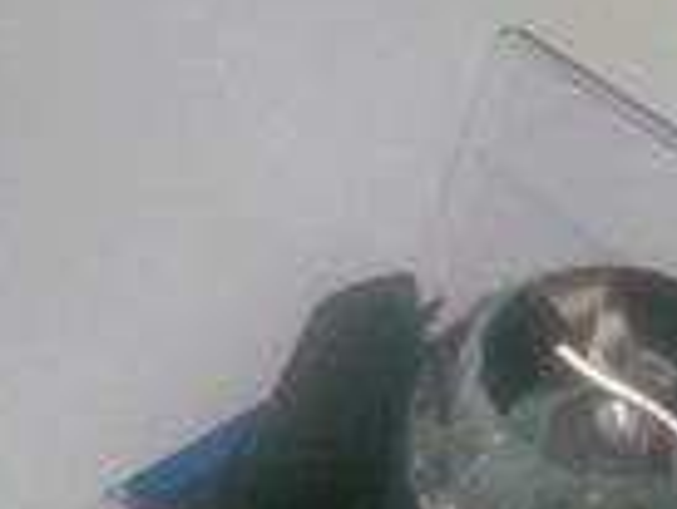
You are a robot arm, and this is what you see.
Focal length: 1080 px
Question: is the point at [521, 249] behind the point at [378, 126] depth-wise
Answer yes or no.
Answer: no

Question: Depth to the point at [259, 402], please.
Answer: 11.4 in

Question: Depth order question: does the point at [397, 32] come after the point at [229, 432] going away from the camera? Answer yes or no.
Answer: yes

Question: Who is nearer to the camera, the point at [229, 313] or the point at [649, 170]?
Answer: the point at [649, 170]

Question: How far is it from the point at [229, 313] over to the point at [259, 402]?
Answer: 1.3 in

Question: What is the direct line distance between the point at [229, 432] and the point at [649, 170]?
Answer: 4.6 in

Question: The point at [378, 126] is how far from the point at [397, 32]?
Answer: 2.3 in

